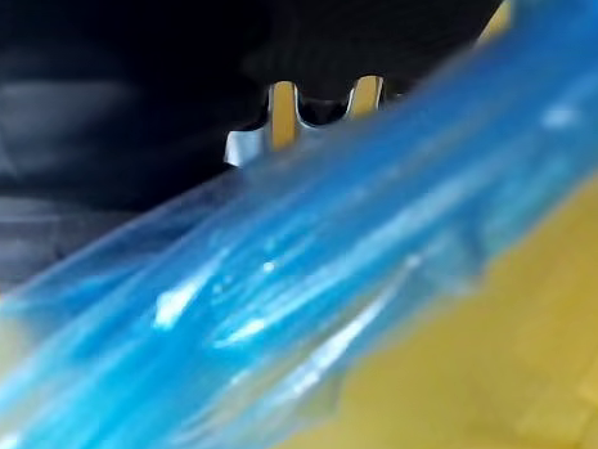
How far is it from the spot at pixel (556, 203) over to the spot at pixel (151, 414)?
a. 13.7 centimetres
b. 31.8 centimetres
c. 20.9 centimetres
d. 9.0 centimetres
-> a. 13.7 centimetres
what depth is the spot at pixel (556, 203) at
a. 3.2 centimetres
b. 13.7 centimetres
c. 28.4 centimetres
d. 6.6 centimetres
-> b. 13.7 centimetres
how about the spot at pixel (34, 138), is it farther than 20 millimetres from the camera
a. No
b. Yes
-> b. Yes
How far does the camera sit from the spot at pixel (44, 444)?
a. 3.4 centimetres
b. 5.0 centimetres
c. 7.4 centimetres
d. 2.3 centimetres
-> c. 7.4 centimetres
